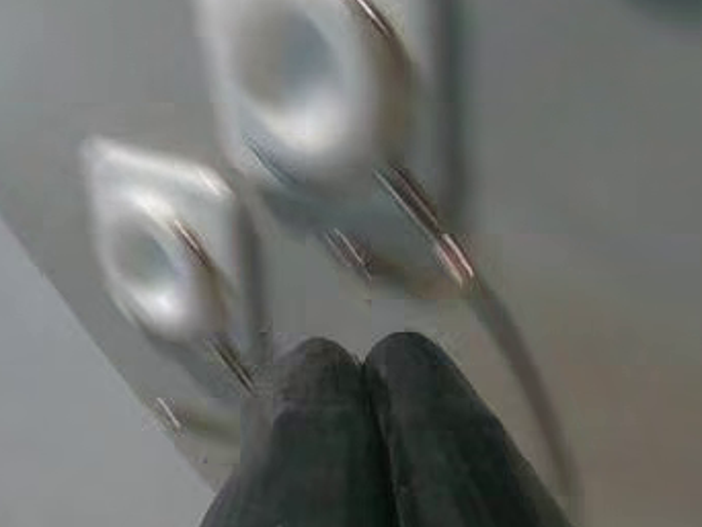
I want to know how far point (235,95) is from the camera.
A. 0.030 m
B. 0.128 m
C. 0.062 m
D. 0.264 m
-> B.
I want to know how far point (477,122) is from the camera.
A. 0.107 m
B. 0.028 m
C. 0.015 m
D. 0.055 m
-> A.
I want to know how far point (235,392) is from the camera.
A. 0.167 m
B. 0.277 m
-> A.
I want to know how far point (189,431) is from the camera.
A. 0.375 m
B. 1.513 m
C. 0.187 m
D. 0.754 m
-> C.
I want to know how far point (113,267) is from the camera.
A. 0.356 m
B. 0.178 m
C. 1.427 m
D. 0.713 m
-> B.
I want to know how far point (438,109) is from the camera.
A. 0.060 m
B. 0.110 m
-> B.
